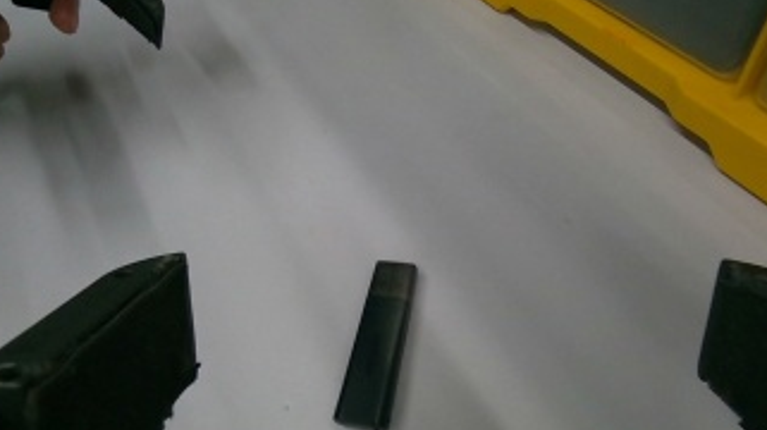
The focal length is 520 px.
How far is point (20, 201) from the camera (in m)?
0.26
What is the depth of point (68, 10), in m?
0.24
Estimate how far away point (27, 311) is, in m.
0.22
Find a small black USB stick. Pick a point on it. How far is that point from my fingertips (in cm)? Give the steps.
Where the fingertips would meet: pixel (434, 261), depth ≈ 11.2 cm
Small black USB stick: pixel (373, 361), depth ≈ 17.6 cm
Forward = object depth - fingertip depth = 17.6 - 11.2 = 6.4 cm
Right of the fingertips ≈ -1.5 cm
Down from the fingertips ≈ 3.8 cm
Distance = √(forward² + right² + down²) = √(6.4² + (-1.5)² + 3.8²) = 7.6 cm
